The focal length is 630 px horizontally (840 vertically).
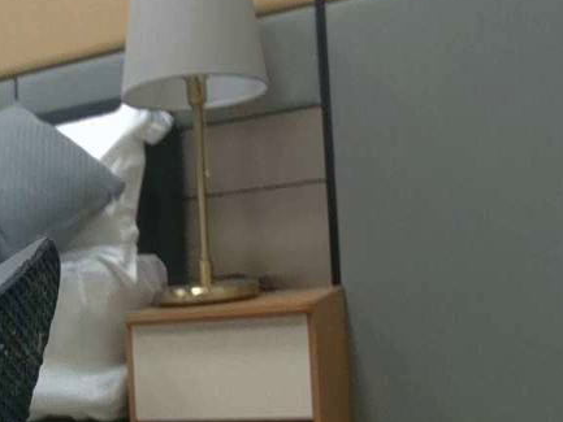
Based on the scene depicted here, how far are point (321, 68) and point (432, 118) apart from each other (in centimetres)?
25.0

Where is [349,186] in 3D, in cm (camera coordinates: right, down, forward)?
(14.4, -3.9, 137.2)

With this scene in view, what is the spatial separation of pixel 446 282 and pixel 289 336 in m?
0.377

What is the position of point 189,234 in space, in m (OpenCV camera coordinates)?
(-0.216, 0.042, 1.460)

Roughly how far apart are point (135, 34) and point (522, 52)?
0.749 meters

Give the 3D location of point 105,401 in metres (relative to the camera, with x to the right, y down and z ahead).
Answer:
(-0.321, 0.262, 1.132)

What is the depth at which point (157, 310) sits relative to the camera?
1236mm

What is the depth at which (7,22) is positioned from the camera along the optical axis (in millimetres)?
1639

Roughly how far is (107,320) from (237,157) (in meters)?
0.436

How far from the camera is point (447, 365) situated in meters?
1.363

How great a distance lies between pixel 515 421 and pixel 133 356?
0.805m

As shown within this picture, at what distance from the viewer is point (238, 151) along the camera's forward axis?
144.7cm

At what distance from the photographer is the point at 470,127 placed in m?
1.278

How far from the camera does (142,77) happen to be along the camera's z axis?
3.953 feet

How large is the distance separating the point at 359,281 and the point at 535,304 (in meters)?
0.361

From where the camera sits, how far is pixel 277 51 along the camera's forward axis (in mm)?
1400

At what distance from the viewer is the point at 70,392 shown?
1.050 meters

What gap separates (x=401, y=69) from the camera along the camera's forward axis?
4.299ft
